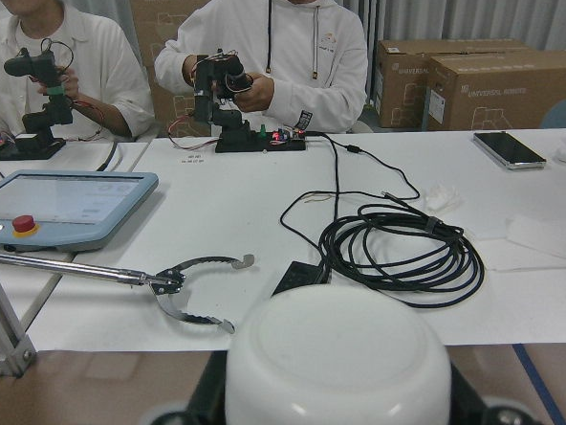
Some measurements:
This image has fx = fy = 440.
camera depth of the surface at (390, 73) ... 275.1cm.
the surface at (536, 352) z-depth ... 40.2cm.
true distance the surface at (390, 73) to the surface at (424, 102) ... 28.9cm.
distance camera to the surface at (362, 2) ... 289.0cm.
